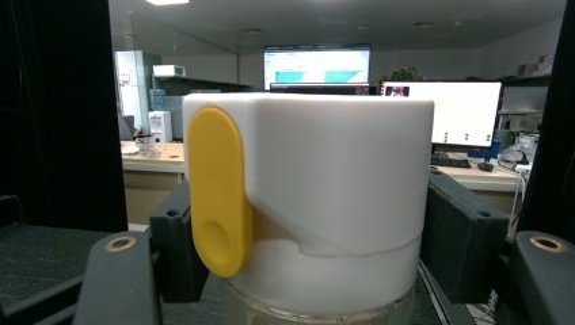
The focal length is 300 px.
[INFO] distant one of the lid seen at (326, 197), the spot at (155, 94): the spot at (155, 94)
